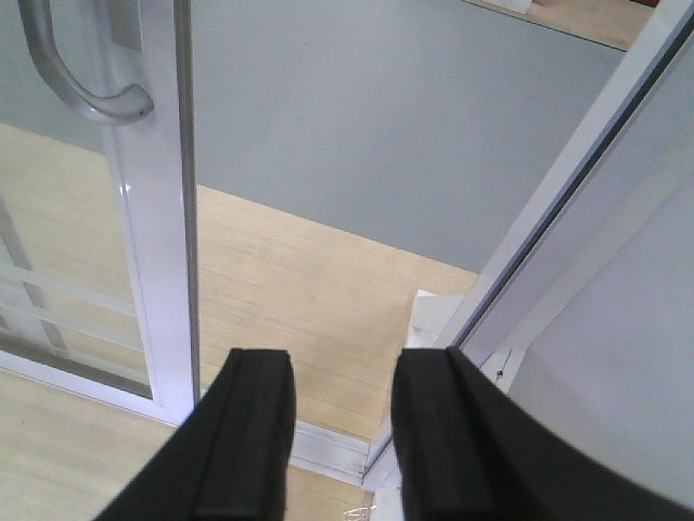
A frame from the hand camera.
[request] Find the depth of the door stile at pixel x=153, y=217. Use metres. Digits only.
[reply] 0.594
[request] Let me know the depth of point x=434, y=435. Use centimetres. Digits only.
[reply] 8.8
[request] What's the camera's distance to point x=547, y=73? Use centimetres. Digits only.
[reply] 209.2
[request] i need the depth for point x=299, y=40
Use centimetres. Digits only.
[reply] 193.0
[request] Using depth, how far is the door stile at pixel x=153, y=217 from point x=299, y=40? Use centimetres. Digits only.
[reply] 150.3
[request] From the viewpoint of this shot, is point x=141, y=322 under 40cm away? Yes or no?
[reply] No.
